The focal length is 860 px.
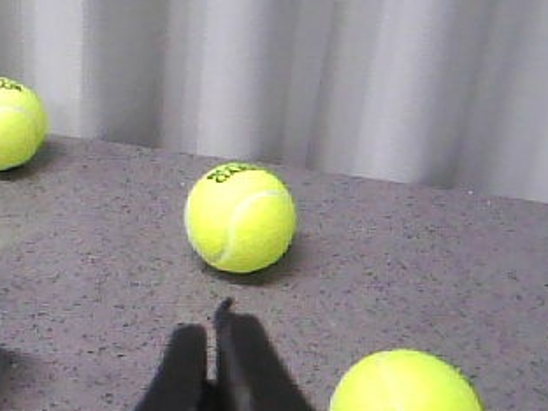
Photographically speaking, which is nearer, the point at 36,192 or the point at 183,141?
the point at 36,192

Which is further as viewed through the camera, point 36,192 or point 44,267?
point 36,192

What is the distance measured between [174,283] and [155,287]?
0.01 m

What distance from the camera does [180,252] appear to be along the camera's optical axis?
1.811 ft

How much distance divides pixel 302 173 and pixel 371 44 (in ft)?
0.36

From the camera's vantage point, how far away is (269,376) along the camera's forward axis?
0.320 feet

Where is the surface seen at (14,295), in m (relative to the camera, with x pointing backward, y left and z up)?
(-0.492, 0.149, -0.052)

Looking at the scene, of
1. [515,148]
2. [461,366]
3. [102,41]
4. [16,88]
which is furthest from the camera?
[515,148]

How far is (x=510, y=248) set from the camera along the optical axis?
60.6cm

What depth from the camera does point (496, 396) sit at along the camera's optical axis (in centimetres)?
47.2

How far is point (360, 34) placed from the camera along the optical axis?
0.66m

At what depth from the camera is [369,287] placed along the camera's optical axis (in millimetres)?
543

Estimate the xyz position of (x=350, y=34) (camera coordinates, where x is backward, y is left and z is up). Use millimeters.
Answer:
(-663, -59, 131)

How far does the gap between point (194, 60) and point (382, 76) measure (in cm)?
14.6

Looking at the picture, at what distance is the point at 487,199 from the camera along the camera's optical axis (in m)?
0.67

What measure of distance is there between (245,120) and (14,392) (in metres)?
0.31

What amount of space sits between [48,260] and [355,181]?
251mm

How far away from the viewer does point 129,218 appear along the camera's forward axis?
0.58 metres

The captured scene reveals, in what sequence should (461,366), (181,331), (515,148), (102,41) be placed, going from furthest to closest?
(515,148) > (102,41) > (461,366) > (181,331)

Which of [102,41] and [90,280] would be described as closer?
[90,280]

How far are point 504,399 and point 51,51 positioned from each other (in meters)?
0.41

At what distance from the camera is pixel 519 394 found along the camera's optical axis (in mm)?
476

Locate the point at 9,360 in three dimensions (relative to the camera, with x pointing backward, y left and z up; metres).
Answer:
(-0.445, 0.137, -0.080)
